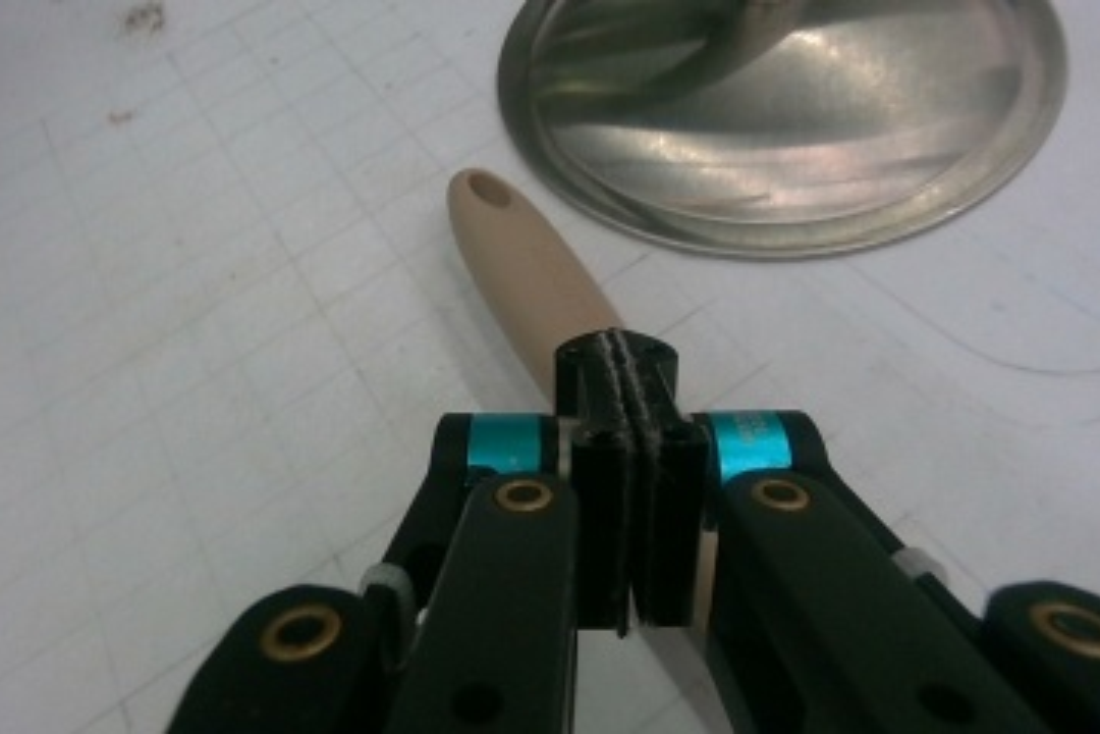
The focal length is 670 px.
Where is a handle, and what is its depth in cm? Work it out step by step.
Pixel: (542, 295)
Edges: (488, 299), (567, 246)
Span in the image = √((567 − 488)² + (299 − 246)²) = 95 px
True span ≈ 2.0 cm
Depth = focal length × true span ÷ span in the image = 670 × 2.0 ÷ 95 = 14.1 cm
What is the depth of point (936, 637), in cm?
4.9
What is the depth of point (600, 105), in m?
0.18
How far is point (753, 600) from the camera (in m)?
0.06
